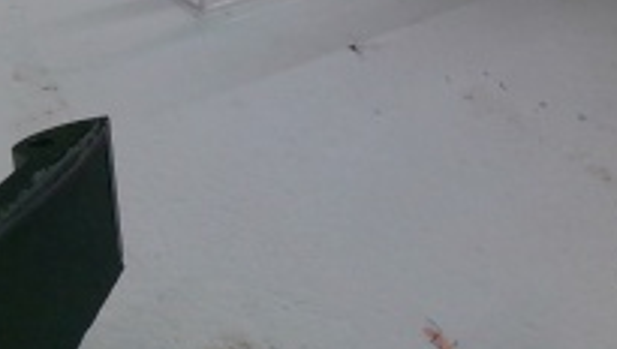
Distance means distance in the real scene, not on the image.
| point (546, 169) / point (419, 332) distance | 0.081 m |
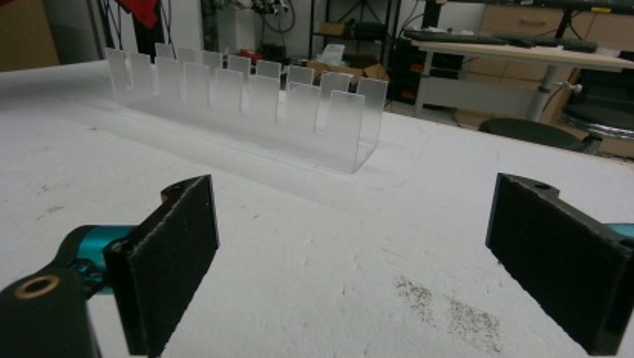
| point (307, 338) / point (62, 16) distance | 2.554 m |
